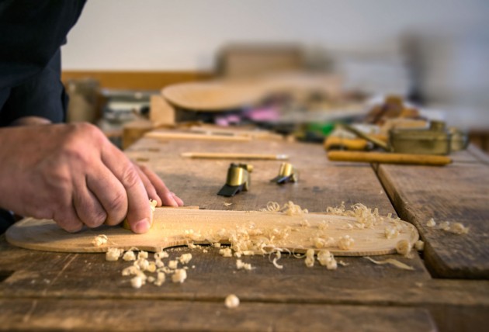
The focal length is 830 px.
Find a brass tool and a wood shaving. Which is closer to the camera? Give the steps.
Brass tool: pixel (420, 140), depth ≈ 108.9 cm
Wood shaving: pixel (391, 263), depth ≈ 67.1 cm
Compare the depths: 67.1 < 108.9
Answer: wood shaving
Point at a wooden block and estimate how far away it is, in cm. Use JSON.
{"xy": [161, 112], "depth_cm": 141.0}
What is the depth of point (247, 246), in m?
0.688
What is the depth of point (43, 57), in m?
0.804
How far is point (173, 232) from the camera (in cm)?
71.2
